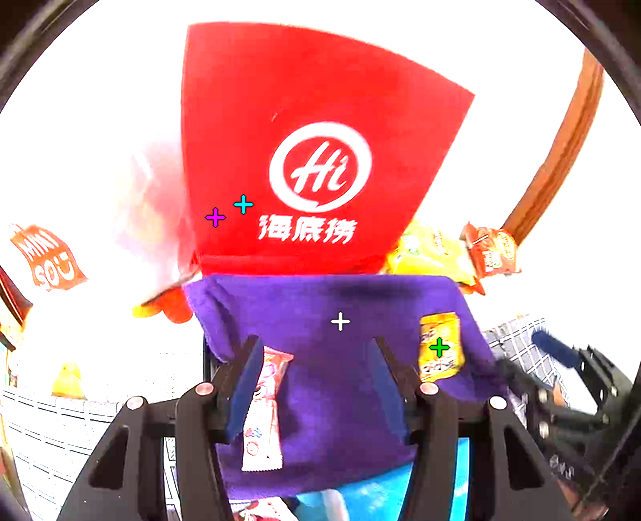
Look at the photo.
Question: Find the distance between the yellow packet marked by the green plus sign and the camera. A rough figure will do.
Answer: 25 cm

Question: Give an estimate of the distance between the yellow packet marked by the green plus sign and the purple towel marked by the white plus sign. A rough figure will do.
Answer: 12 cm

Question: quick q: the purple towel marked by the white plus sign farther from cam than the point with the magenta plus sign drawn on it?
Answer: yes

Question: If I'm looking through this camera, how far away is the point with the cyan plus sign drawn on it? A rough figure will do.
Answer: 20 cm

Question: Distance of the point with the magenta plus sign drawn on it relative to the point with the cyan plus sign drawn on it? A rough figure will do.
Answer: 3 cm

